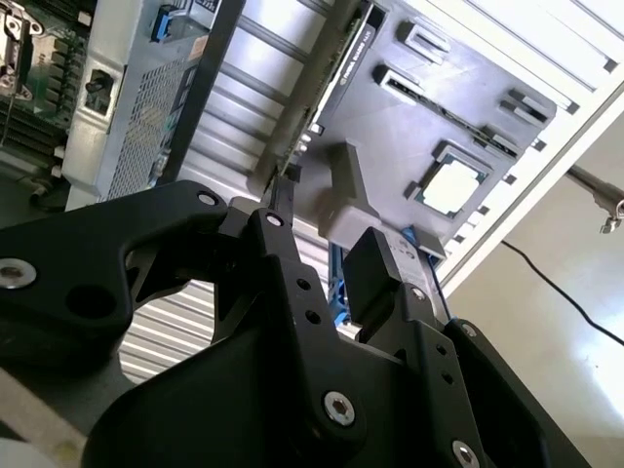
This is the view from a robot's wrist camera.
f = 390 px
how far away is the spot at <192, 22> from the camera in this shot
272 mm

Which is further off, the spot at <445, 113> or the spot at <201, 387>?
the spot at <445, 113>

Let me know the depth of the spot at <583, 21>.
310 mm

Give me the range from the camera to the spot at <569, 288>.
1573 mm

